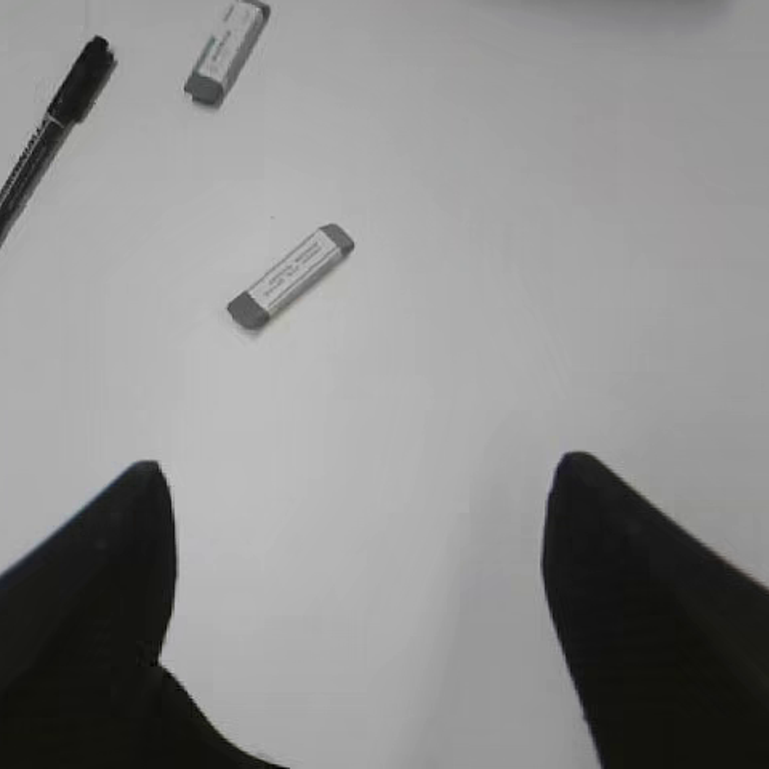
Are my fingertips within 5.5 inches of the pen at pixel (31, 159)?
no
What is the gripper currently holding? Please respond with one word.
Nothing
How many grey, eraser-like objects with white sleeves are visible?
Two objects
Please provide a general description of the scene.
The photo shows a plain, pale surface with a few small items of stationery towards the upper left. These include a dark pen or marker and grey objects with white printed sleeves that resemble erasers. Two dark gripper fingers extend into the view from the lower corners.
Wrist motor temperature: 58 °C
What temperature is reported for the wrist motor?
The wrist motor temperature is reported as 58 °C.
